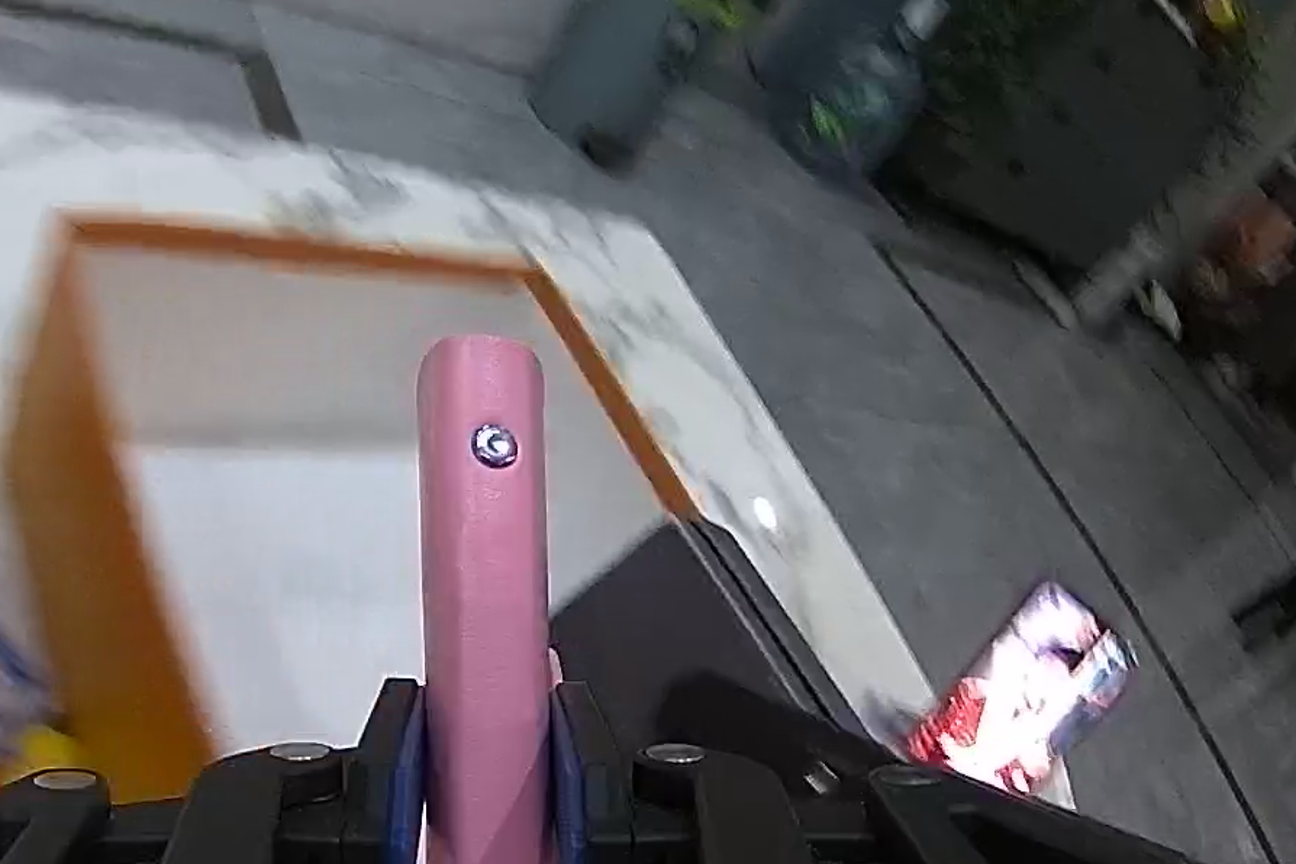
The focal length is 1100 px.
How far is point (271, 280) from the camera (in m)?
0.370
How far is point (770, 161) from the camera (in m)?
2.394
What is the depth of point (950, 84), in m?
2.412
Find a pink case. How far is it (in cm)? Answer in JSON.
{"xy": [477, 386], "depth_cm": 14.0}
